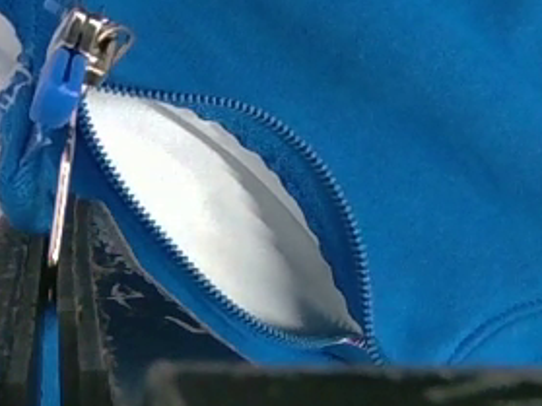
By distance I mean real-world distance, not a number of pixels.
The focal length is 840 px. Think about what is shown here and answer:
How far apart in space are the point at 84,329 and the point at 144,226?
167 millimetres

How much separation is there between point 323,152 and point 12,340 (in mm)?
210

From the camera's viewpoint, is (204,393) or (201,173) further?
(201,173)

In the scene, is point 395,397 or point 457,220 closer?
point 395,397

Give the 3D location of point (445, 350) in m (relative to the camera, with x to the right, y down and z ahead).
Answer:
(0.054, 0.047, 0.301)

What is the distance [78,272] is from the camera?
0.333 ft

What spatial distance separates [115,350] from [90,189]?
17.6cm

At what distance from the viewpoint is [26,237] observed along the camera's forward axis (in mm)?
114

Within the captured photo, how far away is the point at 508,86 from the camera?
298mm

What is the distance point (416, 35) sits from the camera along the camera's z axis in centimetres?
28.4

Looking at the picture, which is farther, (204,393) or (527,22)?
(527,22)

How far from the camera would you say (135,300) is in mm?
94

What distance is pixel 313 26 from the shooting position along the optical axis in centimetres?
27.4

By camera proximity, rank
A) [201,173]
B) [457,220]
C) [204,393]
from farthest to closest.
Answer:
[457,220]
[201,173]
[204,393]

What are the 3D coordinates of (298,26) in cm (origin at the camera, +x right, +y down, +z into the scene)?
(0.8, -5.7, 27.3)

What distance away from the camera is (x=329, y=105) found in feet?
0.924

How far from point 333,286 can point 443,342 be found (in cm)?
3.9

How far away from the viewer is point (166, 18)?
0.848 ft

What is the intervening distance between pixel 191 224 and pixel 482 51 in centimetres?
11.3

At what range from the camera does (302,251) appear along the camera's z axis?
0.300 m

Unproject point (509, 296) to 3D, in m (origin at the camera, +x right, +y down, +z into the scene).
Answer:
(0.078, 0.030, 0.314)

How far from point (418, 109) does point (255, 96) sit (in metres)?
0.054

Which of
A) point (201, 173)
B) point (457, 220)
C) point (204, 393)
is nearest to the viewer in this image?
point (204, 393)
